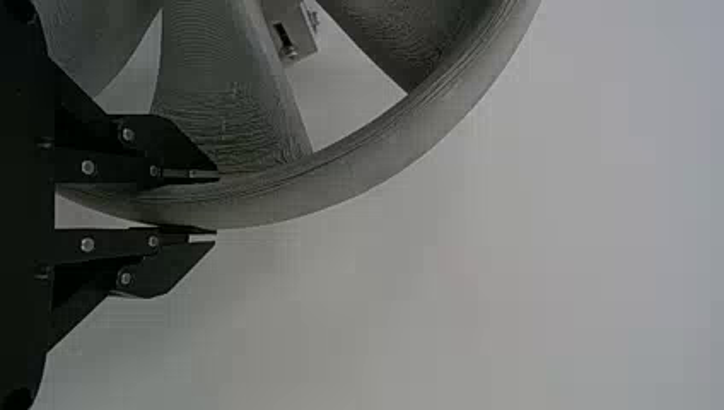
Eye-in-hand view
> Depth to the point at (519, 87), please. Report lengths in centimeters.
21.9 centimeters
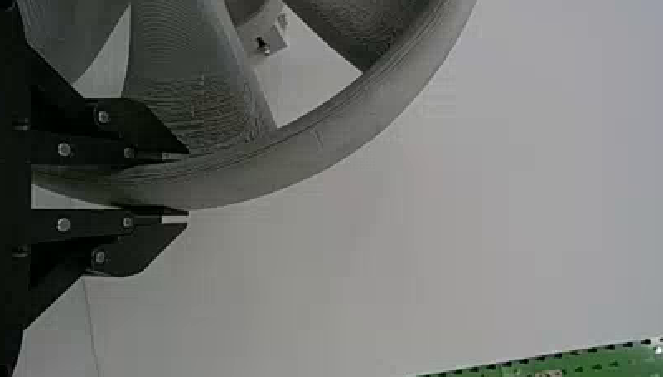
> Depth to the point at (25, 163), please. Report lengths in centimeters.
8.0 centimeters
